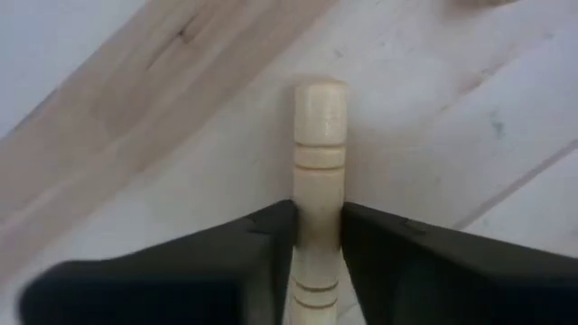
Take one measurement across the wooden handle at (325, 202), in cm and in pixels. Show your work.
Physical span ≈ 1.5 cm
Endpoints: (296, 202), (343, 203)
Span in pixels = √((343 − 296)² + (203 − 202)²) = 47 px
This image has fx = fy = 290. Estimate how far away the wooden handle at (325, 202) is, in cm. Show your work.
Distance from the camera = focal length × physical span ÷ span in pixels = 290 × 1.5 ÷ 47 = 9.3 cm
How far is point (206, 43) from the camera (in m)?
0.087
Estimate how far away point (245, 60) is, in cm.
8.9
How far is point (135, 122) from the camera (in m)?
0.093
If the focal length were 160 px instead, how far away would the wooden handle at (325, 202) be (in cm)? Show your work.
Distance from the camera = focal length × physical span ÷ span in pixels = 160 × 1.5 ÷ 47 = 5.1 cm
